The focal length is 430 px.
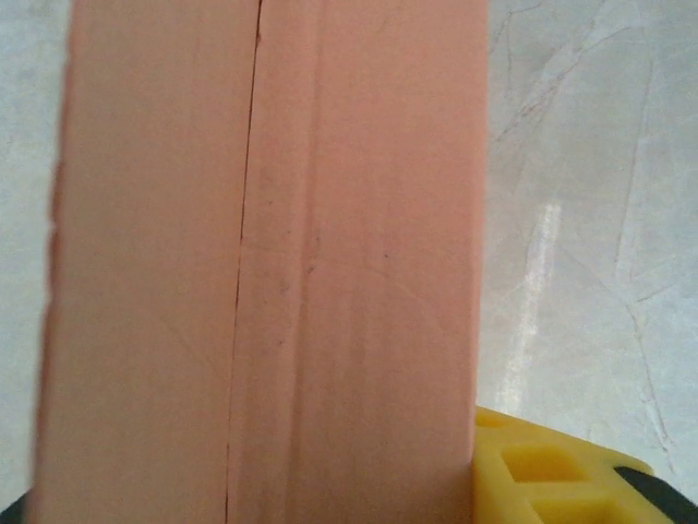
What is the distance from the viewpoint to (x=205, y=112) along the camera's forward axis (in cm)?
6.2

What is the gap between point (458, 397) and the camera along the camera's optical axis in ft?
0.21

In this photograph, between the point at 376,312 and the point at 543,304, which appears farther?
the point at 543,304

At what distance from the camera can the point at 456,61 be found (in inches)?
2.72

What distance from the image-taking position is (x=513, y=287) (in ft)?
0.57

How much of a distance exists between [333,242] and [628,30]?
21.6 centimetres

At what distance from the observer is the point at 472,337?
0.07 m

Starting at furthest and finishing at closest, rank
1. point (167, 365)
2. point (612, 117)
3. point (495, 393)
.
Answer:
point (612, 117)
point (495, 393)
point (167, 365)

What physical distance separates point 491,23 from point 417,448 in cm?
19.8

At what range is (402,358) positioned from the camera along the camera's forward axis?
0.06 meters

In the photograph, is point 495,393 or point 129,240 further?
point 495,393

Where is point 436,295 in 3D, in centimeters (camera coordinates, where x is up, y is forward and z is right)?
(-0.5, 6.5, 1.4)

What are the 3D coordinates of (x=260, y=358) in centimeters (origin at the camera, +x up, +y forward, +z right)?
(-1.4, 6.1, -1.2)

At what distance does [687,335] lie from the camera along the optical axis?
17.5cm

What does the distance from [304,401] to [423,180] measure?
3.7cm

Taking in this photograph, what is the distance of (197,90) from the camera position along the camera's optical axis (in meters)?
0.06

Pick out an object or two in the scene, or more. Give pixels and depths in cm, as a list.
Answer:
- box (273, 262): 6.3 cm
